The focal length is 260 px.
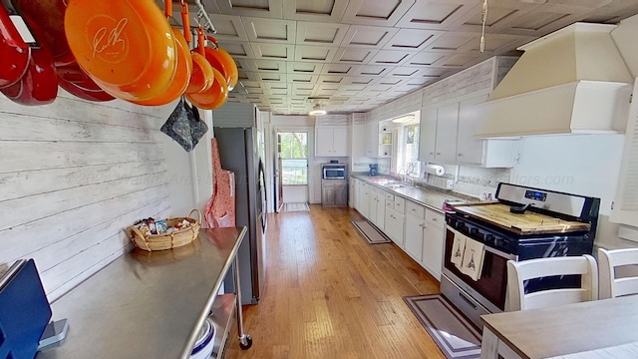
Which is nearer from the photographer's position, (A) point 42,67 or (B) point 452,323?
(A) point 42,67

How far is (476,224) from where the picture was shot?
219 cm

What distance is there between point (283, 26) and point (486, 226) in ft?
7.13

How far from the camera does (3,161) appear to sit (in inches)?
32.2

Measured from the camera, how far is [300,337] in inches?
82.6

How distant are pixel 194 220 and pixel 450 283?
2369mm

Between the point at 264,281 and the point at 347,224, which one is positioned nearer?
the point at 264,281

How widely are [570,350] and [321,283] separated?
226 cm

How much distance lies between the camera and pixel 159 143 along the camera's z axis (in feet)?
5.89

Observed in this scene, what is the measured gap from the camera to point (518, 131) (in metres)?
2.01

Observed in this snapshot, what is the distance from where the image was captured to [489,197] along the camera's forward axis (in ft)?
9.12

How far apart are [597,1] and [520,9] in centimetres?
38

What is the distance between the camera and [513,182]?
2.59 meters

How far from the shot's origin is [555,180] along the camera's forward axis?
2.25 metres

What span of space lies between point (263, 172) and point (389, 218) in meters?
2.15

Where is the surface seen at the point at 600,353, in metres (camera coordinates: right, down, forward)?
(0.94, 0.58, 0.87)

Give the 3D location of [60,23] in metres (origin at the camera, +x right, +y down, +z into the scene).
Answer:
(-0.64, -0.39, 0.65)

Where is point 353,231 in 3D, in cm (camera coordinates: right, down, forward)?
(61, 93, 464)

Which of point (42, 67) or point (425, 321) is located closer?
point (42, 67)

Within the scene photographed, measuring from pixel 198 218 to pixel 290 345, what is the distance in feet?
3.93

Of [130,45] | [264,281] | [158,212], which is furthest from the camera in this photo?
[264,281]

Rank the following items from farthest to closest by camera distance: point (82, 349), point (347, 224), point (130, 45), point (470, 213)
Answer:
point (347, 224) > point (470, 213) > point (82, 349) > point (130, 45)

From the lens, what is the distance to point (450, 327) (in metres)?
2.20
